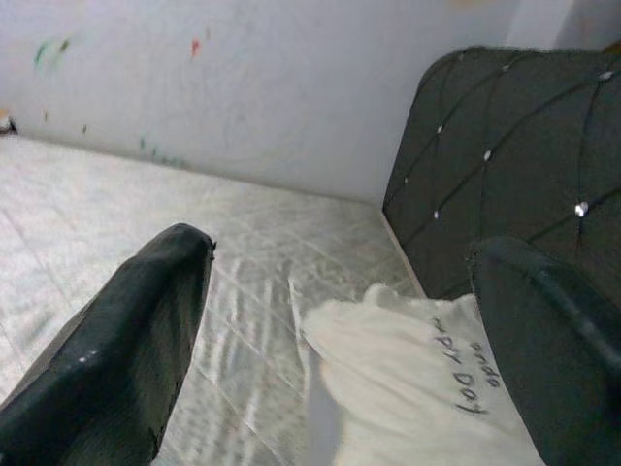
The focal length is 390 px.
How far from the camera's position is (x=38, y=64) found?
1190mm

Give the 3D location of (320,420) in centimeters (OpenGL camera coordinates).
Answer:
(1.1, -23.0, -46.7)

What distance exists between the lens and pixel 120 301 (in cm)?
6.3

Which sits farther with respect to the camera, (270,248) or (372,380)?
(270,248)

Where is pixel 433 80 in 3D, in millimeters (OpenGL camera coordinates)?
(343, 413, -1112)

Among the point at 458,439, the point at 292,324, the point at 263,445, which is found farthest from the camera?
the point at 292,324

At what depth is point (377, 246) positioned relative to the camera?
1.098 meters

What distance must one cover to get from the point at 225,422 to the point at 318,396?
0.137 metres

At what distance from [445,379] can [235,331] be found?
0.369m

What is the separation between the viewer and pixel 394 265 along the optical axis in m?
1.020

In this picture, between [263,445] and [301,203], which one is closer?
[263,445]

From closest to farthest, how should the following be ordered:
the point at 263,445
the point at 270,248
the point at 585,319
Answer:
the point at 585,319
the point at 263,445
the point at 270,248

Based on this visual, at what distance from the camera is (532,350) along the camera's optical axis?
0.251 feet

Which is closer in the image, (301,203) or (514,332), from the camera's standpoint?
(514,332)

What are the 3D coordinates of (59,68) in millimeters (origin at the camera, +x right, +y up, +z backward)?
(-763, 479, -1195)

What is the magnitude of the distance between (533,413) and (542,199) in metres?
0.611

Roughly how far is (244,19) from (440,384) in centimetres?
110.7

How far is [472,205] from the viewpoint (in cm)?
79.4

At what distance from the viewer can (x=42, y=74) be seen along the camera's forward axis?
1201mm

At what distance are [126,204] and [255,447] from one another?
72.5cm

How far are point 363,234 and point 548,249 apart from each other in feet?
2.005

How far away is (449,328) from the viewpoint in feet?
1.777

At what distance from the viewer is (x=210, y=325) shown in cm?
68.6
